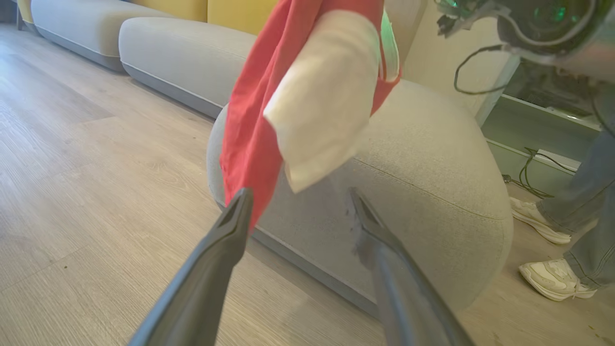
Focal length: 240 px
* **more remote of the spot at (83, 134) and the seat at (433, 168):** The spot at (83, 134)
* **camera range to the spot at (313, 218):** 41.8cm
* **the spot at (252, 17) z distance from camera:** 158.1cm
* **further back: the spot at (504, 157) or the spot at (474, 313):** The spot at (504, 157)
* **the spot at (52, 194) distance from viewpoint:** 59.3cm
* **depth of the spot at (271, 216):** 46.5cm
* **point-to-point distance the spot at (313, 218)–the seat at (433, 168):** 21.0cm
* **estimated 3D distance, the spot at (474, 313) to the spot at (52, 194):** 114.5cm
